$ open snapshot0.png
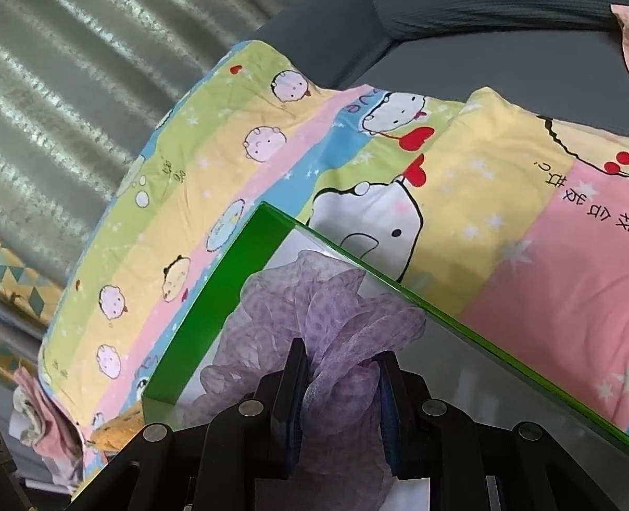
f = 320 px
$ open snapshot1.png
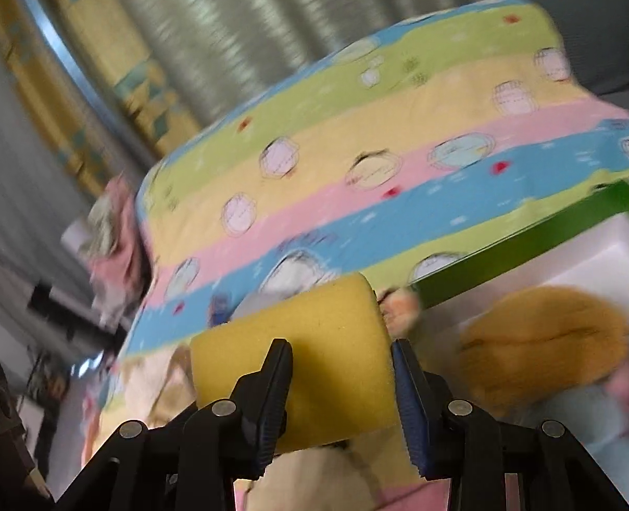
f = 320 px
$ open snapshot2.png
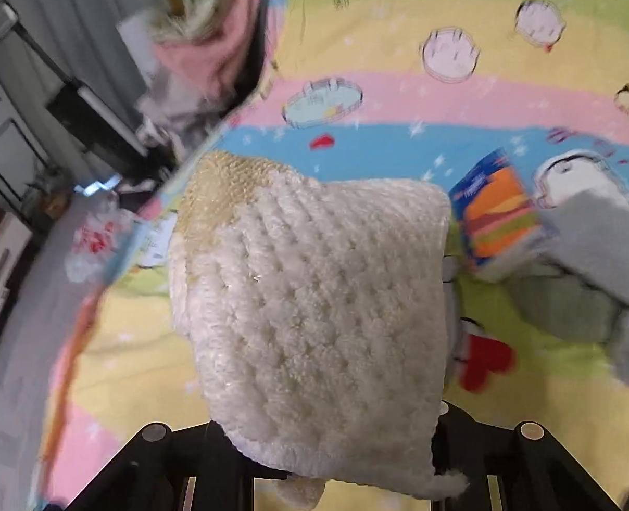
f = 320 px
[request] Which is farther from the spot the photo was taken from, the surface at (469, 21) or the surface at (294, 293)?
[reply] surface at (469, 21)
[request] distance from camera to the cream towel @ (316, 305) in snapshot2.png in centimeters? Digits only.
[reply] 6.9
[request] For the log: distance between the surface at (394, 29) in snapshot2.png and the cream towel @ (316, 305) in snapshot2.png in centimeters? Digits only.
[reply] 43.7
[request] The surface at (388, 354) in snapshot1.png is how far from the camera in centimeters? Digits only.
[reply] 11.6
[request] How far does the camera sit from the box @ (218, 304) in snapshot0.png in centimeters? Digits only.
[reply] 24.2
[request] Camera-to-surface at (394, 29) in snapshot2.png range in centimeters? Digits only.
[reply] 34.9
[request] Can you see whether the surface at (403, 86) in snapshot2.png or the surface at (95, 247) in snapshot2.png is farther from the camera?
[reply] surface at (95, 247) in snapshot2.png
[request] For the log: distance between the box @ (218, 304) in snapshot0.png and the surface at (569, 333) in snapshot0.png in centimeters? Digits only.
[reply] 23.8
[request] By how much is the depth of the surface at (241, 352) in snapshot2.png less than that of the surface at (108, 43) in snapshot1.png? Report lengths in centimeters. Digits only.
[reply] 68.4
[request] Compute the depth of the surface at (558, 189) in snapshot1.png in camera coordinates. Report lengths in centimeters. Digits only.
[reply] 28.4
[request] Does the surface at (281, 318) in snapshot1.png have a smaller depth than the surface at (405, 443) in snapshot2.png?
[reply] Nope.
